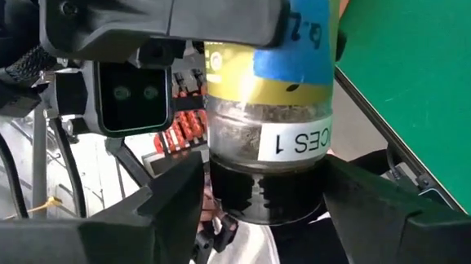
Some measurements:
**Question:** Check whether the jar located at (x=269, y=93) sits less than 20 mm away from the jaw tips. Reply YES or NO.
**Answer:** NO

